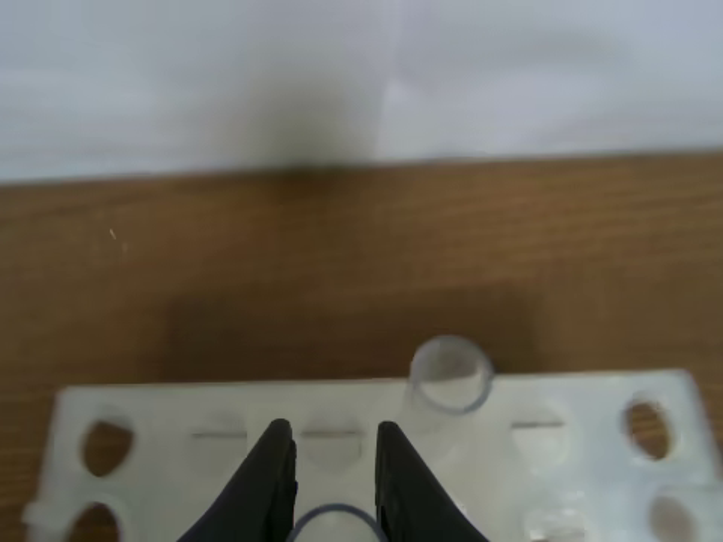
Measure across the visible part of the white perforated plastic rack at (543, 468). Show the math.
Actual span ≈ 30.6 cm
Edge pixels: (43, 472), (717, 454)
Span in the image = √((717 − 43)² + (472 − 454)²) = 674 px
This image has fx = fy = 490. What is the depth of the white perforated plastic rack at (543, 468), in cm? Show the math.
Depth = focal length × actual span / span in the image = 490 × 30.6 / 674 = 22.2 cm
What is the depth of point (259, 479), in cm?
7.4
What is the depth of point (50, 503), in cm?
21.1
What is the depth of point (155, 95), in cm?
23.0
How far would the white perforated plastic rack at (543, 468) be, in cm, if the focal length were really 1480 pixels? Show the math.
Depth = focal length × actual span / span in the image = 1480 × 30.6 / 674 = 67.2 cm
